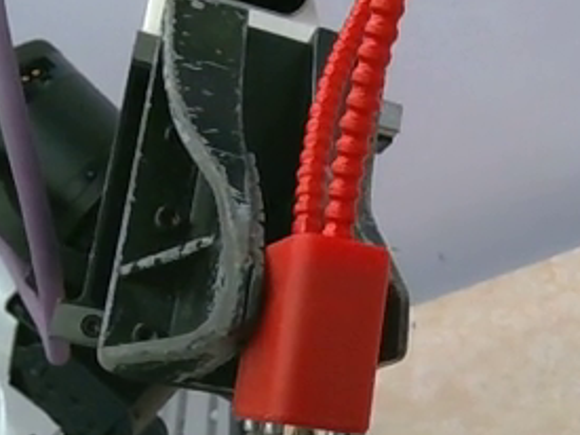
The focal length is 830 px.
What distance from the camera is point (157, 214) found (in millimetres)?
208

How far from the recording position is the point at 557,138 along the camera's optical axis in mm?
728

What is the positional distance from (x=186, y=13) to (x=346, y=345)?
0.121 meters

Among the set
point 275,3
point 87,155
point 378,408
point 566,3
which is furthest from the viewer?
point 566,3

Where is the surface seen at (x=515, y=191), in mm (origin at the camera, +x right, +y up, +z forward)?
(203, 23, 746)

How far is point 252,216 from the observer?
5.96 inches

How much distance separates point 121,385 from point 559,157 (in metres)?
0.525

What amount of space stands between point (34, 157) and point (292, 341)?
17.8 cm

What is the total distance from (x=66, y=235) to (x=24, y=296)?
5.5 cm

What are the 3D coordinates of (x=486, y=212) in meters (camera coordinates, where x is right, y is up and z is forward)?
(0.179, 0.004, 0.754)

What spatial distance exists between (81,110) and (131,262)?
0.115m

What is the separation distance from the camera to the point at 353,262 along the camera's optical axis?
131 mm

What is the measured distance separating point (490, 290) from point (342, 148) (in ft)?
1.907

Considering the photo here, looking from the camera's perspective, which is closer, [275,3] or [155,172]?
[155,172]

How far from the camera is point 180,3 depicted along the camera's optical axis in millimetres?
222

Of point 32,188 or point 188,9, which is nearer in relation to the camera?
point 188,9

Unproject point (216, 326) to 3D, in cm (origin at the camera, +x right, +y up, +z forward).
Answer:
(-1.2, -1.9, 14.1)

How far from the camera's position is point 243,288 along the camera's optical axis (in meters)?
0.136

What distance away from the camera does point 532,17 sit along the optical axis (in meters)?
0.688

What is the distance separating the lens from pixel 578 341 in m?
0.586

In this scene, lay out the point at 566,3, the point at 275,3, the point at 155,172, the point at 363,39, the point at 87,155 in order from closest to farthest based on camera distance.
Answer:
the point at 363,39 < the point at 155,172 < the point at 275,3 < the point at 87,155 < the point at 566,3

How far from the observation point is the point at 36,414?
426 mm

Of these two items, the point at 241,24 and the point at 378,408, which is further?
the point at 378,408
